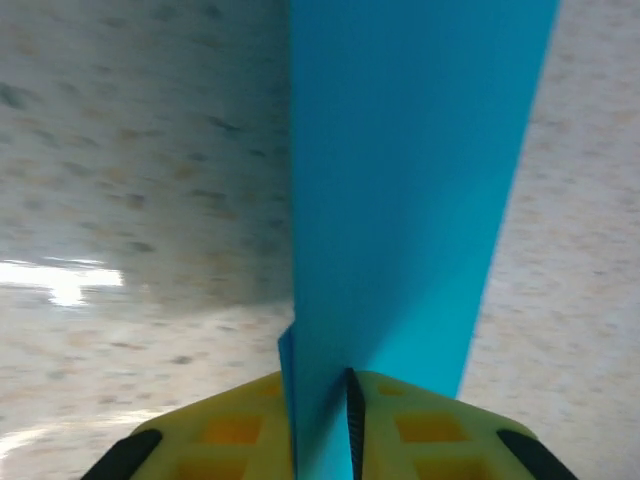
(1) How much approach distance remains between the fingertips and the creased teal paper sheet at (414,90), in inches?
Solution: about 1.3 inches
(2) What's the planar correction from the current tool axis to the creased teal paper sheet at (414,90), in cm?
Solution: 2.1 centimeters right, 6.4 centimeters up
